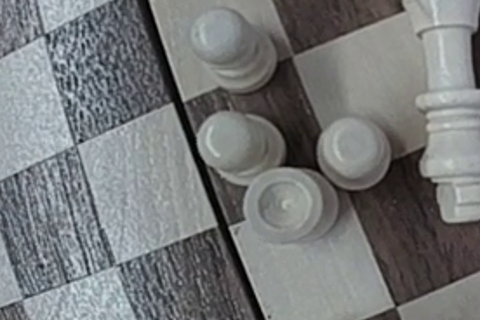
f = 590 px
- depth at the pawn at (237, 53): 11.1 centimeters
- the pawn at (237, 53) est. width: 1.2 centimeters
